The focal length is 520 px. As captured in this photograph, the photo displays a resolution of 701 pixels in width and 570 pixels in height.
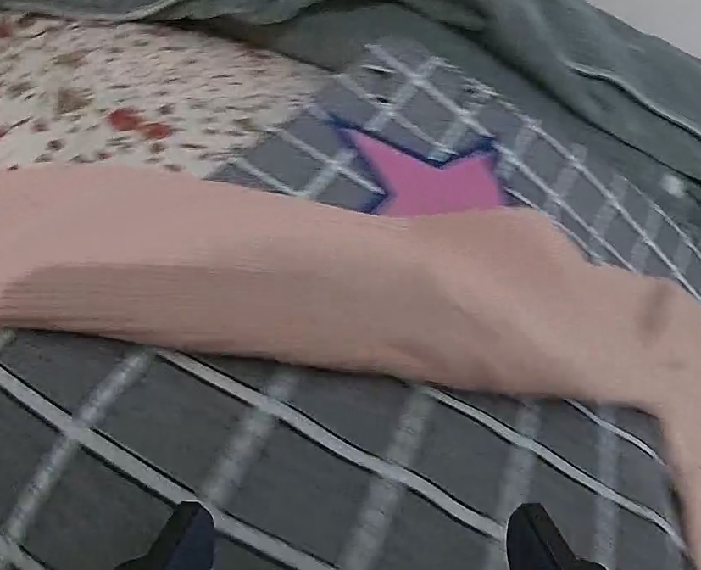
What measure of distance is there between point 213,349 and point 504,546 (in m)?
0.12

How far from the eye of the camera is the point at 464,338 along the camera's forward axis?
8.44 inches

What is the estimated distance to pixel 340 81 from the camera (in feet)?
1.10

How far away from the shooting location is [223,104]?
0.33 m

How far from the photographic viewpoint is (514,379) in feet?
0.69

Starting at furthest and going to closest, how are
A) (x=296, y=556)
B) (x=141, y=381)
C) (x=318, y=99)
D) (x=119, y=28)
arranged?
(x=119, y=28), (x=318, y=99), (x=141, y=381), (x=296, y=556)

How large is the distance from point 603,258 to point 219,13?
14.53 inches

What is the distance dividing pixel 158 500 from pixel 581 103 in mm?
428

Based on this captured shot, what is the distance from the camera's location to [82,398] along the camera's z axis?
0.14 m

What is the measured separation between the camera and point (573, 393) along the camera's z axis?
22.0cm

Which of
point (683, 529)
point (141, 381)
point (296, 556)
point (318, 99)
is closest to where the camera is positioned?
point (296, 556)

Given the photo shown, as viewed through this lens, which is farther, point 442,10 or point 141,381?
point 442,10

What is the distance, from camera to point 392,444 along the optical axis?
171 mm

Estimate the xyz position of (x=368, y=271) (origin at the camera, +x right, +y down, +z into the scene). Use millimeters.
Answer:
(7, -6, 222)

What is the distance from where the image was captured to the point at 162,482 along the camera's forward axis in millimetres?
136

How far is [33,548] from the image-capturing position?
111mm

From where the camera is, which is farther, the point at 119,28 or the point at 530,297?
the point at 119,28

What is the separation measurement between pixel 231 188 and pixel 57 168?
3.39 inches

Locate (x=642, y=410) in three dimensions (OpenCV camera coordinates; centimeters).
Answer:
(15.5, 6.1, 24.1)

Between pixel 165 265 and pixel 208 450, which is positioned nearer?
pixel 208 450

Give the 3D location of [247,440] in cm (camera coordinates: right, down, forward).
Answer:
(-3.2, 4.8, 15.5)

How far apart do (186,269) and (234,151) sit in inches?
4.38

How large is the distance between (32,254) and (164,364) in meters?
0.07
